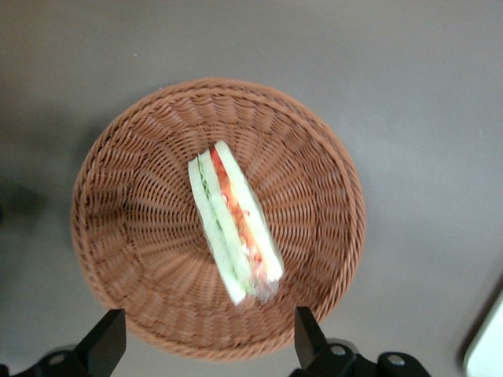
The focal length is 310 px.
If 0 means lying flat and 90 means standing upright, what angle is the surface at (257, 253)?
37 degrees.
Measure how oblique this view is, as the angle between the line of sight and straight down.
10 degrees.
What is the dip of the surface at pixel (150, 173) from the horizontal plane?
8 degrees.
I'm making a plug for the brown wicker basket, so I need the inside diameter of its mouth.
27.4 centimetres.
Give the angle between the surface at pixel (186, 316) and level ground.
50 degrees.
